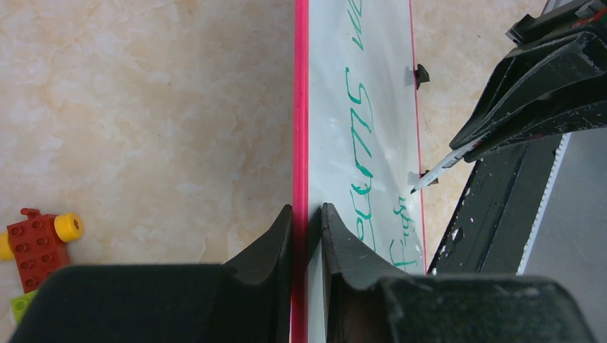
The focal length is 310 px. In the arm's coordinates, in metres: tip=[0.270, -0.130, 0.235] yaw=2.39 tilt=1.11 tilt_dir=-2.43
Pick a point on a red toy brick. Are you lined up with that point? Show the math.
Red toy brick: pixel (39, 248)
Spot straight below the gripper: (308, 211)
Gap right in the picture ~ -0.210 m
Gap up in the picture ~ -0.020 m
Picture right, in the arm's axes = (cos(yaw), sin(yaw)) = (cos(2.39), sin(2.39)) = (-0.731, 0.683)
Picture up, in the arm's axes = (-sin(yaw), cos(yaw)) = (-0.683, -0.731)
Move = gap right * picture right + gap up * picture up = -0.210 * (-0.731, 0.683) + (-0.020) * (-0.683, -0.731) = (0.167, -0.129) m
Target = tip + move = (0.270, -0.130) + (0.167, -0.129) = (0.437, -0.259) m
Length of the move = sqrt(0.167**2 + (-0.129)**2) = 0.211 m
Lined up (within 0.02 m)? 0.211 >= 0.02, so no
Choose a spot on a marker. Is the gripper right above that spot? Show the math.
Marker: pixel (452, 158)
Spot straight below the gripper: (308, 211)
Gap right in the picture ~ 0.139 m
Gap up in the picture ~ 0.055 m
Picture right, in the arm's axes = (cos(yaw), sin(yaw)) = (cos(2.39), sin(2.39)) = (-0.731, 0.683)
Picture up, in the arm's axes = (-sin(yaw), cos(yaw)) = (-0.683, -0.731)
Move = gap right * picture right + gap up * picture up = 0.139 * (-0.731, 0.683) + 0.055 * (-0.683, -0.731) = (-0.139, 0.055) m
Target = tip + move = (0.270, -0.130) + (-0.139, 0.055) = (0.131, -0.075) m
Length of the move = sqrt((-0.139)**2 + 0.055**2) = 0.149 m
Lined up (within 0.02 m)? 0.149 >= 0.02, so no
